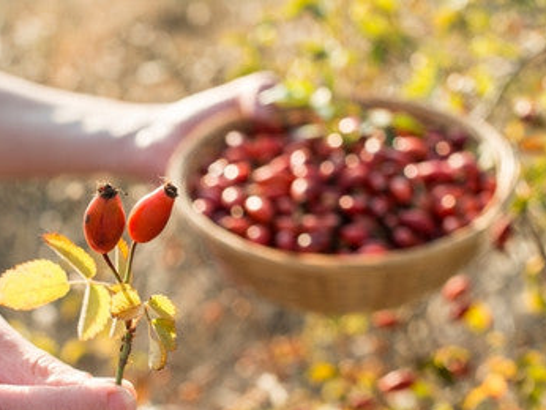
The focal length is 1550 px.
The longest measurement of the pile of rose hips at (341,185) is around 9 in.
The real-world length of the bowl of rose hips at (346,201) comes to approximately 9 in.
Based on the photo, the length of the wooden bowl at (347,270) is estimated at 8 in.
